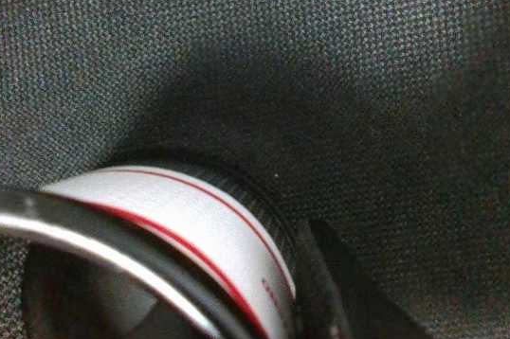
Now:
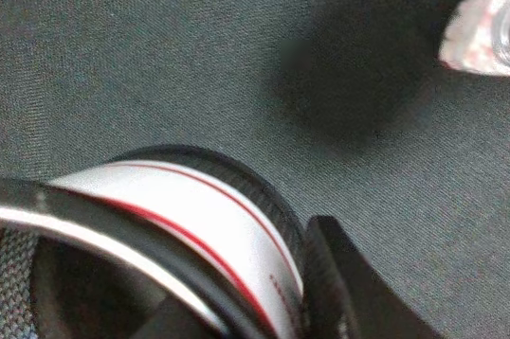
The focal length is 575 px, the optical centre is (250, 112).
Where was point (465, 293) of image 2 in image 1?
out of view
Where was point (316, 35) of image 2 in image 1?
out of view
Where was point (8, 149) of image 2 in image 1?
out of view
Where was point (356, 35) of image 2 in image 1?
out of view
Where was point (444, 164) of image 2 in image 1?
out of view
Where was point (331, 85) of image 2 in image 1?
out of view
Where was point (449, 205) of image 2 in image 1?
out of view
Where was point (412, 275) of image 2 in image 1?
out of view
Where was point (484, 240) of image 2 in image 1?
out of view
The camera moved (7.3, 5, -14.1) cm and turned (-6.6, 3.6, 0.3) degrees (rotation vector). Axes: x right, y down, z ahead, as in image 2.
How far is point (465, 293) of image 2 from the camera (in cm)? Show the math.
Match in image 1: out of view, so can't triangulate
Depth by eye ≈ 30.8 cm
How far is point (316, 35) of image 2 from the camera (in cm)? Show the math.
Match in image 1: out of view, so can't triangulate
Depth by eye ≈ 29.9 cm
